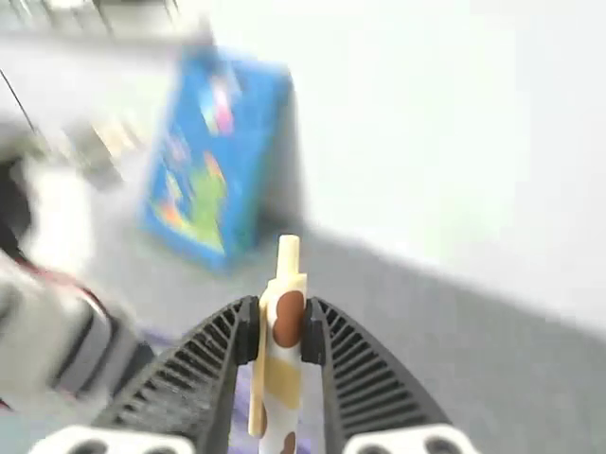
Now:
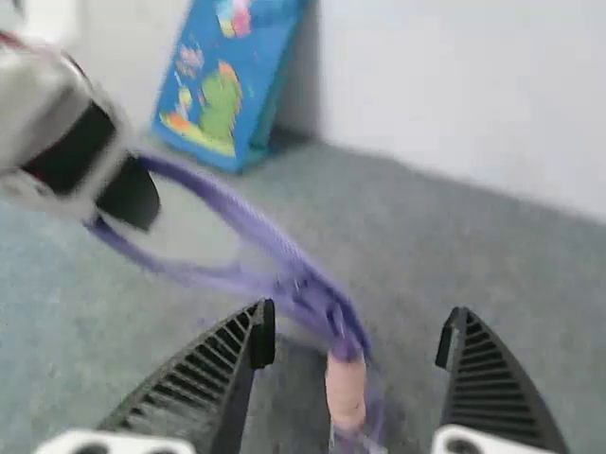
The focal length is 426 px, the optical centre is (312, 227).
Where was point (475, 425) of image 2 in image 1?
on the gripper
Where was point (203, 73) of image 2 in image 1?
[190, 165]
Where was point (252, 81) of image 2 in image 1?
[234, 178]
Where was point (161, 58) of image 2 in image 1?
[147, 144]
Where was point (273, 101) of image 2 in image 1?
[254, 195]
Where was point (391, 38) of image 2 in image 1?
[358, 141]
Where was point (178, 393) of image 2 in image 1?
on the gripper
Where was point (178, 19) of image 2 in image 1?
[163, 112]
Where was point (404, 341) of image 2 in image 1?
hidden
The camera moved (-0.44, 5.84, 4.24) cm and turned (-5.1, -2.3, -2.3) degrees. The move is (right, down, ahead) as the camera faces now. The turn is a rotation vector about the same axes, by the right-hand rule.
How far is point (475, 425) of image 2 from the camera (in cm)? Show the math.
In image 1: it moves with the camera, so can't triangulate
Depth by eye ≈ 7.8 cm
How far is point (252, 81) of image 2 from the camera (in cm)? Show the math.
In image 1: (234, 178)
Lens distortion: small
Corrected for the turn = (234, 178) rotated by (5.1, 2.3, 2.3) degrees = (253, 137)
Disparity in y = 137 - 81 = 56 px
Pixels from centre = 137 - 227 = -90 px
Depth = (focal length × move down - pixels from centre × move ahead) / disparity = (426 × 5.84 - (-90) × 4.24) / 56 = (2487.84 - (-381.6)) / 56 = 2869.44 / 56 = 51.2 cm
